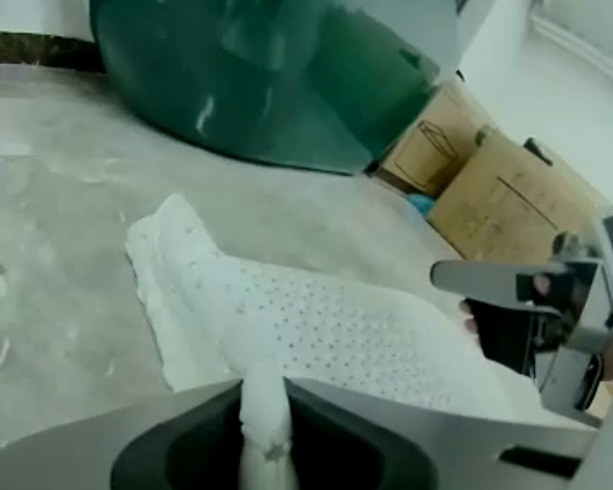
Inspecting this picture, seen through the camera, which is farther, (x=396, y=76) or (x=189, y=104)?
(x=396, y=76)

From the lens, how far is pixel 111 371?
128 millimetres

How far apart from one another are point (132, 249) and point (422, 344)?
1.211 ft

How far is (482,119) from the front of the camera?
39.58 inches

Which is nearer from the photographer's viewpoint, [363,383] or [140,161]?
[363,383]

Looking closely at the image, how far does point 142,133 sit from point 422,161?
1078 millimetres

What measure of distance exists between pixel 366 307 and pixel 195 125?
410 mm

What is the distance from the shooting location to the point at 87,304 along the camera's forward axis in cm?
14.8

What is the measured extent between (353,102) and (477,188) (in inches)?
25.64

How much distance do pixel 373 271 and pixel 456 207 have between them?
28.74 inches

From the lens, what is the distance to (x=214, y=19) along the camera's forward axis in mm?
283

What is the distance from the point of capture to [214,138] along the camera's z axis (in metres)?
0.444

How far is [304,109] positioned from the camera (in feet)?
1.560

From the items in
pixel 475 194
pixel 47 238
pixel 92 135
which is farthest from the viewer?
pixel 475 194

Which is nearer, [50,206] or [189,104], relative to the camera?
[50,206]

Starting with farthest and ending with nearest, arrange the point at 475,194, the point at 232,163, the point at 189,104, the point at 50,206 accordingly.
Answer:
the point at 475,194
the point at 232,163
the point at 189,104
the point at 50,206

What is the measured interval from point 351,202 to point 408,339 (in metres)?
0.412

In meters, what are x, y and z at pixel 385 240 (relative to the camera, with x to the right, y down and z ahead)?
(0.180, -0.010, 0.589)

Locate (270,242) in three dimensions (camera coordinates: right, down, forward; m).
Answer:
(-0.047, -0.004, 0.340)

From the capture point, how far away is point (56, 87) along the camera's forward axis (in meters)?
0.371

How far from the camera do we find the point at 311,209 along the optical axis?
497mm

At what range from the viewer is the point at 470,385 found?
0.332 meters

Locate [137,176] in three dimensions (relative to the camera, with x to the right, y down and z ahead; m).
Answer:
(-0.220, -0.094, 0.295)
